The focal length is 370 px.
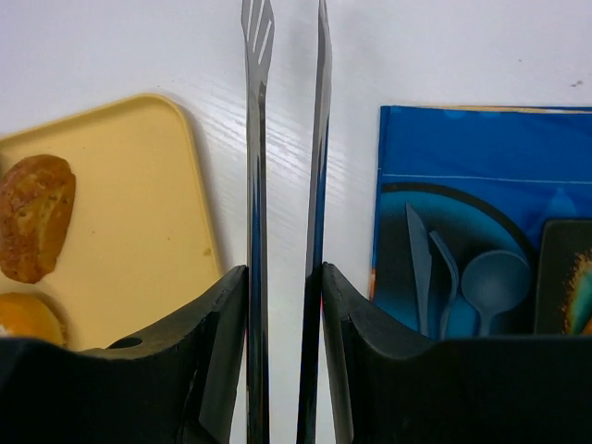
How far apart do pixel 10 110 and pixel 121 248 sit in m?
0.152

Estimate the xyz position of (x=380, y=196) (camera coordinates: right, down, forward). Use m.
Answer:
(0.056, -0.019, 0.246)

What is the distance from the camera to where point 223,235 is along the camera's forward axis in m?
0.272

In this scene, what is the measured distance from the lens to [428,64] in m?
0.240

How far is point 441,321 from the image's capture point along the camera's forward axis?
240 millimetres

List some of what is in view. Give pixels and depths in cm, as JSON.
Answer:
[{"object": "tray", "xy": [119, 214], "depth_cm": 28.5}, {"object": "dark plate", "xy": [560, 260], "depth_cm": 21.7}]

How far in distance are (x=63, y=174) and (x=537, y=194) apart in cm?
33.5

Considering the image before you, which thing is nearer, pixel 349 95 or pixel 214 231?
pixel 349 95

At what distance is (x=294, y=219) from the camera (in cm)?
26.1

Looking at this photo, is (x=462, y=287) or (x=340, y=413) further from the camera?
(x=462, y=287)

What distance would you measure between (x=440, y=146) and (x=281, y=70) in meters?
0.121

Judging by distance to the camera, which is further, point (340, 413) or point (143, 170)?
point (143, 170)

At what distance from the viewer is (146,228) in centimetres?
28.1

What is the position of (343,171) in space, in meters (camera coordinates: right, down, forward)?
(0.032, -0.037, 0.253)

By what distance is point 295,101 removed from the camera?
25.7 cm

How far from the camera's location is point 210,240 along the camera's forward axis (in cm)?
26.8

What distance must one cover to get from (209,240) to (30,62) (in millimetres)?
212

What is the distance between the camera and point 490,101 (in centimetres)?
23.4
